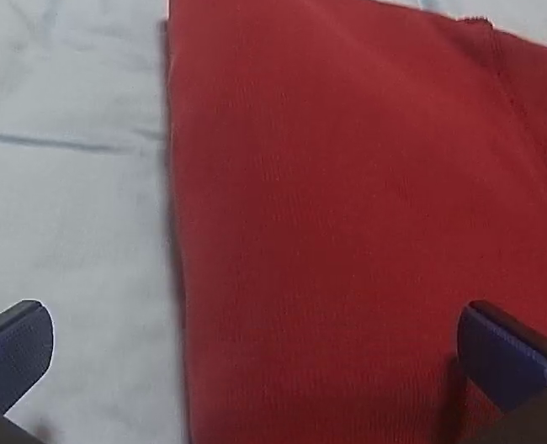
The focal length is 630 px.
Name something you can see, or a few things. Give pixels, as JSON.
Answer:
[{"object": "dark red garment", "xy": [383, 182]}]

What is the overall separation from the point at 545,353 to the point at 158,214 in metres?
0.162

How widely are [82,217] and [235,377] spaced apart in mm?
94

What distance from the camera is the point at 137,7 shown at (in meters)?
0.318

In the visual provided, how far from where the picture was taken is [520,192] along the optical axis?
0.245 m

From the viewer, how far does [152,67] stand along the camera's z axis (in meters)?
0.292

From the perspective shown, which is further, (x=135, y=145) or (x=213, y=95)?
(x=135, y=145)

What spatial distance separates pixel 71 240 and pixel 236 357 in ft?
0.274

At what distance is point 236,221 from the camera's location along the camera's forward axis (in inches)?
7.58

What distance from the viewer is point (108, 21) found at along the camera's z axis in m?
0.304

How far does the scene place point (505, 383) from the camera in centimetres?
12.5

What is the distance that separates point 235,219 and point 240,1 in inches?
4.04

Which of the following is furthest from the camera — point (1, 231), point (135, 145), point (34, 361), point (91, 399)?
point (135, 145)

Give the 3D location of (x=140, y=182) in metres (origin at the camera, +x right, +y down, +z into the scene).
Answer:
(-0.052, -0.015, 0.244)

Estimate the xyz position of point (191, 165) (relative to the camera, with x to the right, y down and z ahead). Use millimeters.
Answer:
(-28, -19, 212)

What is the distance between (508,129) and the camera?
0.906 ft

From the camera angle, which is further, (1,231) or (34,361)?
(1,231)

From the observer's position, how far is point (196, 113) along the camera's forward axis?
0.221 metres
